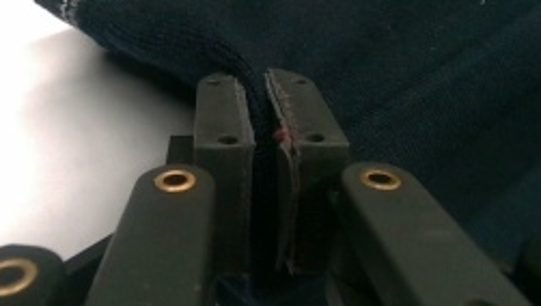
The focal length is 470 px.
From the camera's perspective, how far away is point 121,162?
0.15m

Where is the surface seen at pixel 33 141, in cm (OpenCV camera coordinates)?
(-7.9, -0.4, 14.9)

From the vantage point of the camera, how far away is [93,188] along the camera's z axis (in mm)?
148

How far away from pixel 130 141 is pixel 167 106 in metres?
0.02

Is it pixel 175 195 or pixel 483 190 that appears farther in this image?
pixel 483 190

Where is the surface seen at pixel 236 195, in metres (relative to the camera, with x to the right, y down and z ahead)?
(-0.007, 0.008, 0.089)

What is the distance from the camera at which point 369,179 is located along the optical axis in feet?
0.28

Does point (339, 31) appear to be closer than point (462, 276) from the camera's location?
No

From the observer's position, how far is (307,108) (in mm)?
101

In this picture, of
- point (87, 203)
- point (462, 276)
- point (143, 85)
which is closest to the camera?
point (462, 276)

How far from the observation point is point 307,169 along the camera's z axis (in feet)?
0.29

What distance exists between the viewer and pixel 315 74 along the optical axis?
0.590 ft

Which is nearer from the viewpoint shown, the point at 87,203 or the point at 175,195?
the point at 175,195

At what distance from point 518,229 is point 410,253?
134mm

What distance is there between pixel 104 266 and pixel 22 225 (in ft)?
0.30

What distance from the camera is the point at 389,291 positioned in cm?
6.5

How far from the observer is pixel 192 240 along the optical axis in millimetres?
65

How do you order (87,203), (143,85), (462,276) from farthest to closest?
1. (143,85)
2. (87,203)
3. (462,276)

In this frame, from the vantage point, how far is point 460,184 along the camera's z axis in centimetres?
18.2

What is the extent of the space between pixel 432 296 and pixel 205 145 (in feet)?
0.15

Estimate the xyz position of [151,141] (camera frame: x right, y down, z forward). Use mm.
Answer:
(-42, -4, 163)

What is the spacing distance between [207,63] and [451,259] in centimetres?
8.7
